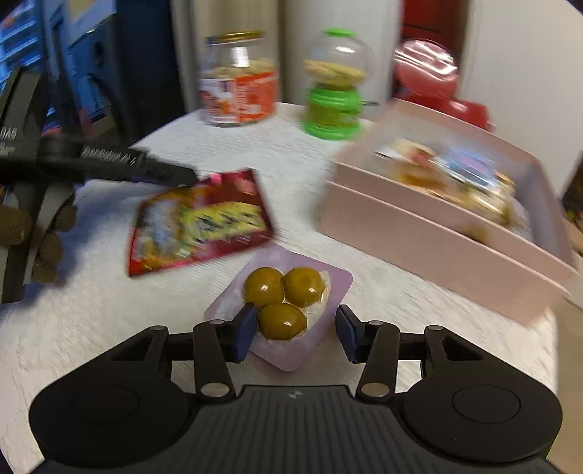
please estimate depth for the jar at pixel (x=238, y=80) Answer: 319 millimeters
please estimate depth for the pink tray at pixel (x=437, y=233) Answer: 159 millimeters
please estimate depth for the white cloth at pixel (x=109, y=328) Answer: 156 millimeters
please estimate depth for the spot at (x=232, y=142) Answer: 335 millimeters
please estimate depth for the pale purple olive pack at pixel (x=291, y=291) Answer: 144 millimeters
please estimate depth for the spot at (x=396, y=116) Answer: 276 millimeters
